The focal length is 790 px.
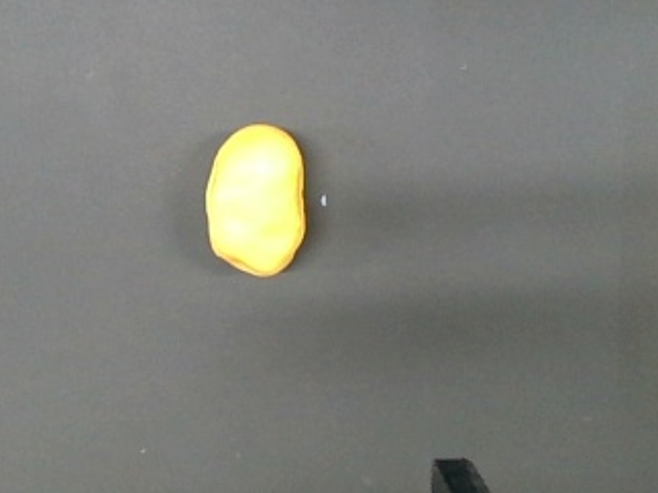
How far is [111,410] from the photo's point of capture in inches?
21.55

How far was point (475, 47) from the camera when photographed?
502 mm

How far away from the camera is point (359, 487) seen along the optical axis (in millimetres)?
572

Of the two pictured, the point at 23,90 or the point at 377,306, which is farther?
the point at 377,306

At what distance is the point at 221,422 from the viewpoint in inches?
21.82

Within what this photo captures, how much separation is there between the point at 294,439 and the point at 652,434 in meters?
0.248

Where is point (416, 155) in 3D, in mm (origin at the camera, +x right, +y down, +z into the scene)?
(55, -59, 517)

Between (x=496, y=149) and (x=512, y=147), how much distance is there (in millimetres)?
10

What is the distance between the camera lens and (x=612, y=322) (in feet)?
1.809

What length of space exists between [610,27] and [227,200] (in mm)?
262

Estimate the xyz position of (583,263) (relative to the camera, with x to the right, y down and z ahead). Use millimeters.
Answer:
(167, 11, 540)

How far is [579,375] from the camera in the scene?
560 millimetres

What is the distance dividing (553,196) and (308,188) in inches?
6.26

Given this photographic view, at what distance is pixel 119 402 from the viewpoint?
1.793 ft

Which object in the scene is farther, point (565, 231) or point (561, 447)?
point (561, 447)

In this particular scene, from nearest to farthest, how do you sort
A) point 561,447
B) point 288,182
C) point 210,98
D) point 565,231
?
point 288,182 < point 210,98 < point 565,231 < point 561,447

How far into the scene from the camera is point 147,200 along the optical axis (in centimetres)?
51.4

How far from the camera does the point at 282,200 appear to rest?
468mm

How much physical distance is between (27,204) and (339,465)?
28.2 centimetres

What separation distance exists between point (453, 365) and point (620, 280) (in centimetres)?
12.4

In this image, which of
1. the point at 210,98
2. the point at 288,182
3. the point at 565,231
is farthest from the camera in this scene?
the point at 565,231

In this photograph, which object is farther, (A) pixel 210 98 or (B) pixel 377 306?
(B) pixel 377 306

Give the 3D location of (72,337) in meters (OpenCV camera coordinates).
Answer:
(-0.177, 0.063, 0.533)
